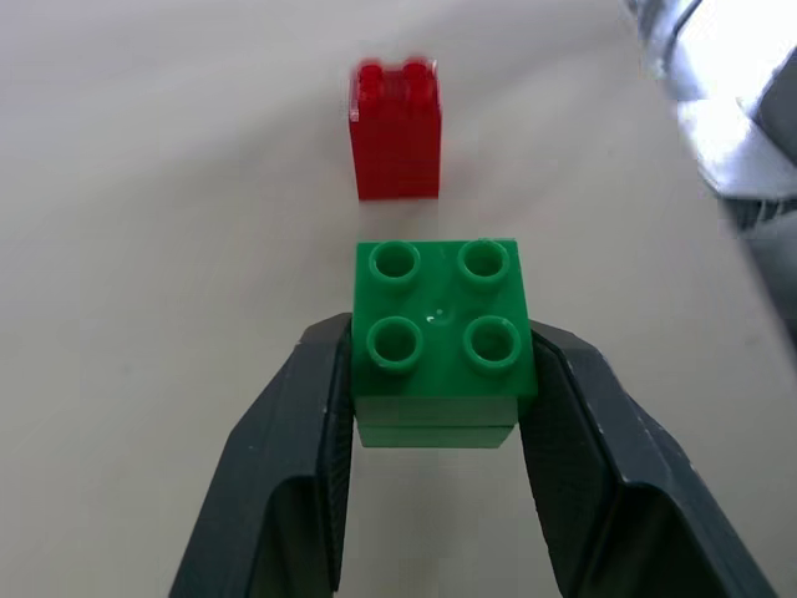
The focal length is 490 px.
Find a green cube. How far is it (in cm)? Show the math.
Position in the image: (436, 324)
Edges: (353, 343), (531, 343)
Size in pixels = 531 − 353 = 178 px
Physical size ≈ 3.1 cm
Depth = focal length × physical size ÷ size in pixels = 490 × 3.1 ÷ 178 = 8.5 cm
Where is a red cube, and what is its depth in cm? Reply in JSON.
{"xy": [396, 128], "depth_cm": 17.3}
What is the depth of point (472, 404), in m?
0.09
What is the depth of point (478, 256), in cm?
9.6
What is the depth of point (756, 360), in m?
0.14
